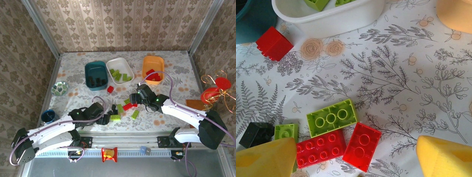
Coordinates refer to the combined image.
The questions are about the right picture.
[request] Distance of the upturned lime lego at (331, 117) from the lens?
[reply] 0.196 metres
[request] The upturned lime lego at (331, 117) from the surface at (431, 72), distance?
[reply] 0.146 metres
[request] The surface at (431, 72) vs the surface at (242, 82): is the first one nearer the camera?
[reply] Yep
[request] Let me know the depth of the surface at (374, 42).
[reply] 0.226 metres
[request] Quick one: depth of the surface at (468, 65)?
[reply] 0.189 metres
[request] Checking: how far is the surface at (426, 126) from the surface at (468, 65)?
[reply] 0.098 metres
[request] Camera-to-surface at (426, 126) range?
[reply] 0.183 metres
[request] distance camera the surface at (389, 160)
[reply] 0.183 metres
